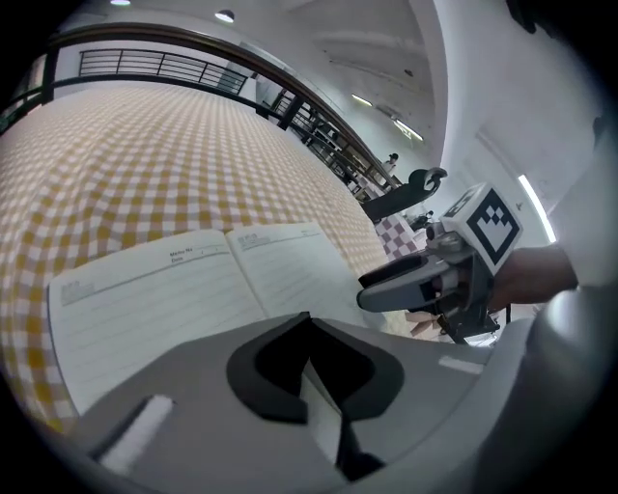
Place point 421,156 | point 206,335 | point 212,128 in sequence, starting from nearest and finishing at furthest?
point 206,335 < point 212,128 < point 421,156

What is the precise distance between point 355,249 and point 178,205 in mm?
277

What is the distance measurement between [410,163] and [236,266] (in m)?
6.99

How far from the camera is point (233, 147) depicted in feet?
0.70

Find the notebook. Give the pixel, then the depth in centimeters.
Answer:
(194,289), 8.3 centimeters

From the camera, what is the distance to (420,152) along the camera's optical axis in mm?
4257

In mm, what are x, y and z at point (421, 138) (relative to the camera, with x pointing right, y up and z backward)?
(4047, 3798, -3687)

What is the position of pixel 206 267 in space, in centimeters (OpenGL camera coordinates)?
(-7.7, -1.8, -9.6)

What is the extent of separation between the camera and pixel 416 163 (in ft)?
14.87

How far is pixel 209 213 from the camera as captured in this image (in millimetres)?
122

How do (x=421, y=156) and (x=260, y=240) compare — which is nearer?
(x=260, y=240)

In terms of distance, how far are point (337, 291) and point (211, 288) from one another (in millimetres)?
136

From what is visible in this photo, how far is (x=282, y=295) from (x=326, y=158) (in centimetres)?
476.6

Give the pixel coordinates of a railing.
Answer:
(146, 68)

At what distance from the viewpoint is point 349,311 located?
0.17 meters

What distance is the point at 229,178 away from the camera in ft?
0.54

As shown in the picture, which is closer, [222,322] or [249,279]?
[222,322]

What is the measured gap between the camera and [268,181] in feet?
0.71

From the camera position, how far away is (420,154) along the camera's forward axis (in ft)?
14.09
